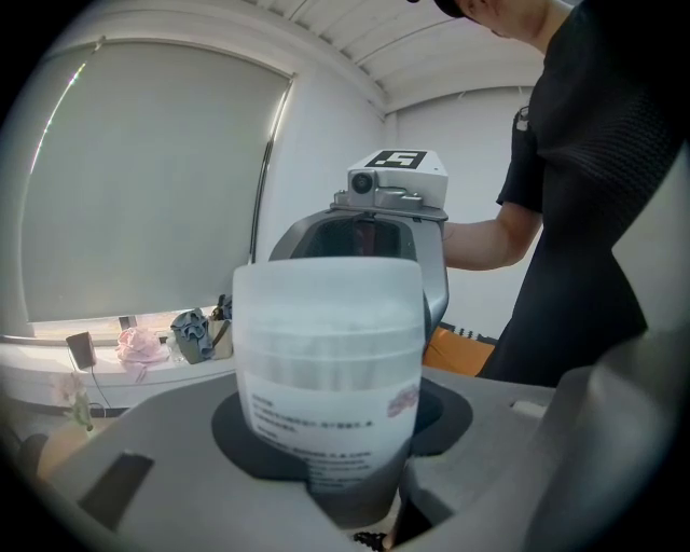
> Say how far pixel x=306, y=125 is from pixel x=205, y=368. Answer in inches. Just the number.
68.7
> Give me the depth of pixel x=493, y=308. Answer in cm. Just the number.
91.3
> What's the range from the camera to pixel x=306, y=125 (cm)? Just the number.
90.8
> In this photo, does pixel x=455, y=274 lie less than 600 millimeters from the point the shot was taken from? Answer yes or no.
no
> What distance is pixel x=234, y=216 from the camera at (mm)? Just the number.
962
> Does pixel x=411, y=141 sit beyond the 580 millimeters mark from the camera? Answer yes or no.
yes
